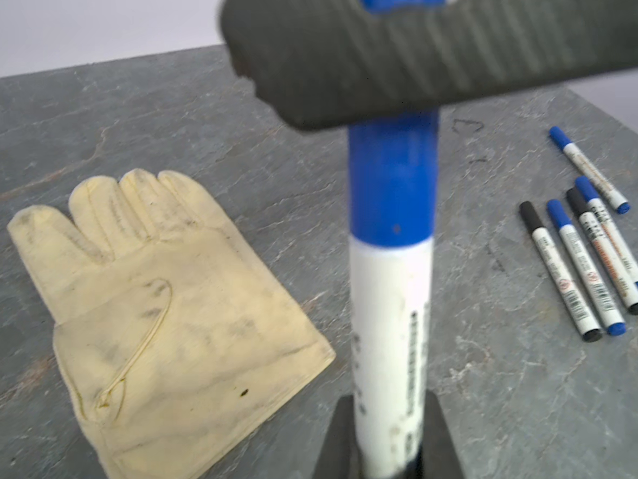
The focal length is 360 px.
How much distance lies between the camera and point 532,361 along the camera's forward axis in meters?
0.264

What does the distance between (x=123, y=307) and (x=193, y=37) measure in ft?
1.276

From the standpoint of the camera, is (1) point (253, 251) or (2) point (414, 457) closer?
(2) point (414, 457)

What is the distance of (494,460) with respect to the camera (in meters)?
0.228

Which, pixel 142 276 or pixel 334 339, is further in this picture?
pixel 142 276

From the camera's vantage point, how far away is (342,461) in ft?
0.219

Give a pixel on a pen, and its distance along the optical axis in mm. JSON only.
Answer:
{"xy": [390, 340], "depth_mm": 55}

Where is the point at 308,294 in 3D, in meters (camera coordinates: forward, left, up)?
(0.299, 0.006, -0.039)

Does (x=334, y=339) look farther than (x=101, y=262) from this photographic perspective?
No

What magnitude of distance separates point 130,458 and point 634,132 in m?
0.638

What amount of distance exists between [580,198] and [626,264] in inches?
3.18

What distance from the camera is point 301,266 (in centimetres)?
31.5

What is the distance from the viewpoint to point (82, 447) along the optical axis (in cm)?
24.4

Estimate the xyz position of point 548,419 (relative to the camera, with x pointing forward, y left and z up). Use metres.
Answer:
(0.240, -0.159, -0.117)

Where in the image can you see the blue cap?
(392, 180)

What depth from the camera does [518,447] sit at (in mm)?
232

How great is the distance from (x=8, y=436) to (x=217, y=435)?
0.379ft

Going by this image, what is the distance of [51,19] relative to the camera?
45.7 centimetres

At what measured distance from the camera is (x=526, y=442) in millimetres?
233
